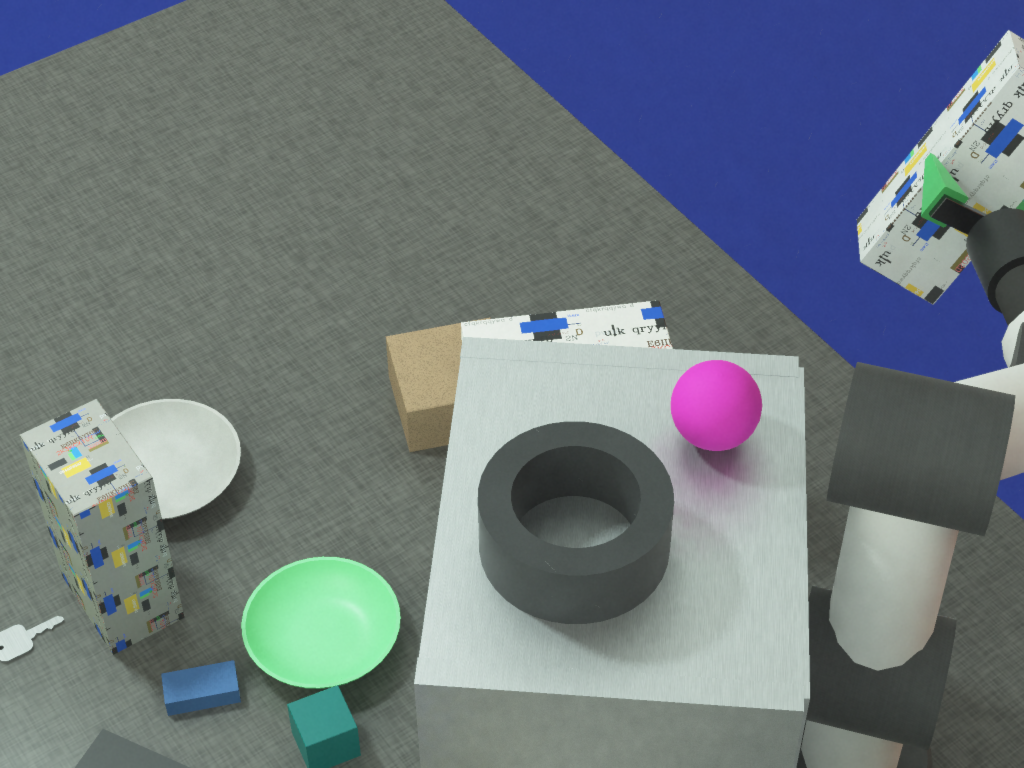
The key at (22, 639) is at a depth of 150 cm.
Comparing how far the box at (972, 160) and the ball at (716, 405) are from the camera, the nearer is the ball.
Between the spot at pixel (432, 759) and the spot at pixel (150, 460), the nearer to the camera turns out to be the spot at pixel (432, 759).
